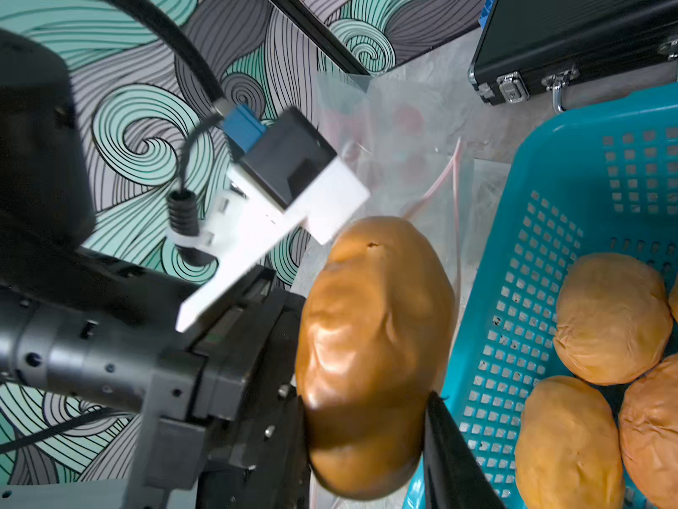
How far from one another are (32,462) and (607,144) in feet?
2.95

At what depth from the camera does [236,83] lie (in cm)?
62.7

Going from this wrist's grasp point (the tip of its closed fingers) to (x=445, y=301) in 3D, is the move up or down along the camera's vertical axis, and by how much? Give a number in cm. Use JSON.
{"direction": "up", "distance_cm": 3.6}

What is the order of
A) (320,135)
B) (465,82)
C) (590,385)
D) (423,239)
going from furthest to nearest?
1. (465,82)
2. (590,385)
3. (320,135)
4. (423,239)

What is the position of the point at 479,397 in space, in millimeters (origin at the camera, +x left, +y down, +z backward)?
(-105, 99, -202)

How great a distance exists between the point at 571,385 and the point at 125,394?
257mm

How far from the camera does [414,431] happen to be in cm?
8.4

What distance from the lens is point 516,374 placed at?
0.707ft

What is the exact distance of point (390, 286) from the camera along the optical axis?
0.08m

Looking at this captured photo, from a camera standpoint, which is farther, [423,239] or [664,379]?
[664,379]

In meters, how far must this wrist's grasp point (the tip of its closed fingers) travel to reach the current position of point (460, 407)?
0.14

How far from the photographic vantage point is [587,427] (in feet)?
0.54

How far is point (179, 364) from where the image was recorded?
99 mm

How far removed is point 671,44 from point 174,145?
2.316 feet

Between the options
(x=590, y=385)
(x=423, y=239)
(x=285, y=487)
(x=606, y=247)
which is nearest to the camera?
(x=285, y=487)

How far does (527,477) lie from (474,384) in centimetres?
6.2

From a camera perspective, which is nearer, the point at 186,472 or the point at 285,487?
the point at 285,487

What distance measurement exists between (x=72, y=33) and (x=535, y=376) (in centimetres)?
76.0

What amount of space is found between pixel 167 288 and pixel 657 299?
0.29m

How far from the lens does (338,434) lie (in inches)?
3.29

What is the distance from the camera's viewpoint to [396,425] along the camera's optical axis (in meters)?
0.08

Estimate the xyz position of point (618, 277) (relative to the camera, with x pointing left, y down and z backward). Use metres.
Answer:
(-0.196, 0.015, -0.178)

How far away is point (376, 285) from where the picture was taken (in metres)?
0.08

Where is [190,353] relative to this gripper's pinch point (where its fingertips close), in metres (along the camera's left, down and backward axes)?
(0.062, -0.019, -0.008)

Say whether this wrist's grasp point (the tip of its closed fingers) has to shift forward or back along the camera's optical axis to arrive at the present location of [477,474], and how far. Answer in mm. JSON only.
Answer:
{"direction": "back", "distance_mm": 31}

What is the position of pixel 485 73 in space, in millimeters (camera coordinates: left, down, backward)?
(-182, -209, -332)

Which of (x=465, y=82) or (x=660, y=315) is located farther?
(x=465, y=82)
